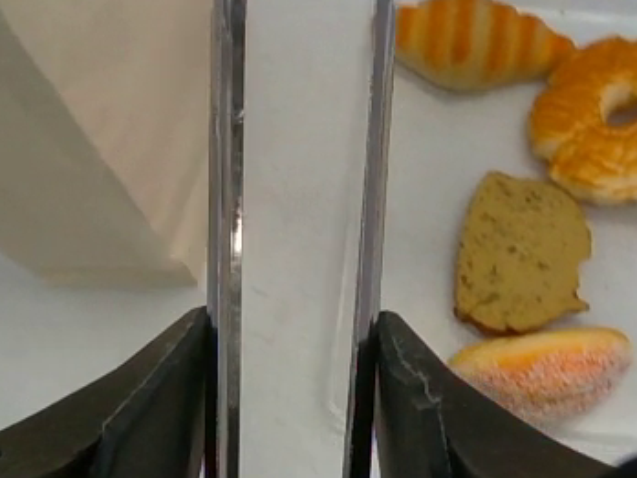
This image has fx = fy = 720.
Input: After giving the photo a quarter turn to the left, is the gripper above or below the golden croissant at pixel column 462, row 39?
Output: below
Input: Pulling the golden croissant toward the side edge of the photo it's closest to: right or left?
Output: right
